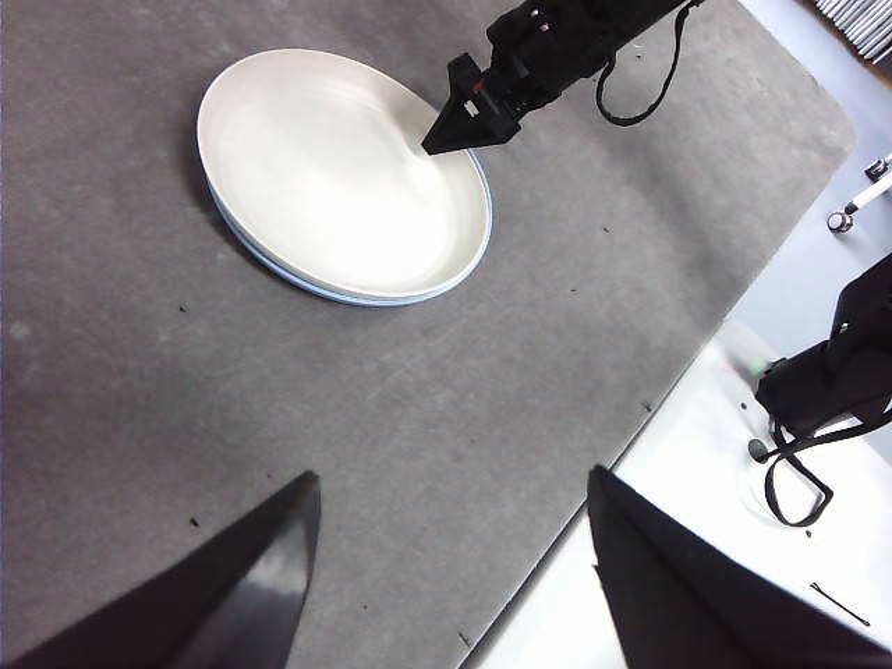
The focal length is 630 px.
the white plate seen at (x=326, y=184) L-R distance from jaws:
left by 4 inches
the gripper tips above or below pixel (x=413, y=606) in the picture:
above
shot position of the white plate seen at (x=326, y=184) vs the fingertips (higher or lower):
higher
